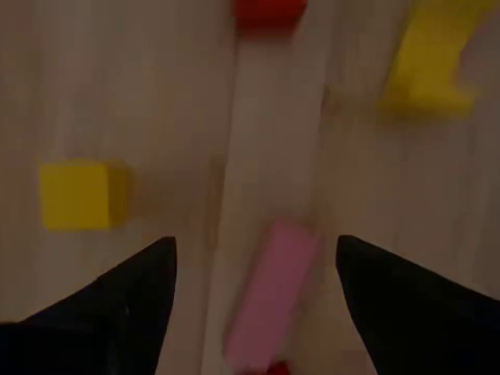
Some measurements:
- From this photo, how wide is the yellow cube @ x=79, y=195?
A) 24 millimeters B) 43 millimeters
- B
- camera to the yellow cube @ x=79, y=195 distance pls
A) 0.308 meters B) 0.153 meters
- B
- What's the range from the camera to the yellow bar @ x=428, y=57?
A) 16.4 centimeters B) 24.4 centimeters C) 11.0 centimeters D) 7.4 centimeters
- A
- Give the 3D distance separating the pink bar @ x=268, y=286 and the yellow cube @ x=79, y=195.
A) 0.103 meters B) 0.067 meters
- A
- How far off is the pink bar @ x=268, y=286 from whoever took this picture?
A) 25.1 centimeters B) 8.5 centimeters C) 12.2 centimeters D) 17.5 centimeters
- D
